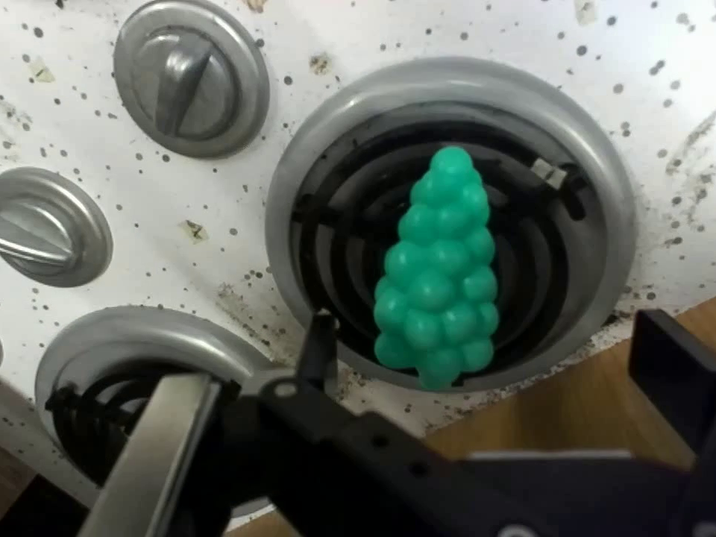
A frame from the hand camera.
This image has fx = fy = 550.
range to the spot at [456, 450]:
23.3 centimeters
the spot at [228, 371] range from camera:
24.2 centimeters
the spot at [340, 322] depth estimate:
22.0 centimeters
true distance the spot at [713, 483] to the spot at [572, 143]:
12.3 centimeters
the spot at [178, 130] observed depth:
19.7 centimeters
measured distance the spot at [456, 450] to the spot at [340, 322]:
7.6 centimeters
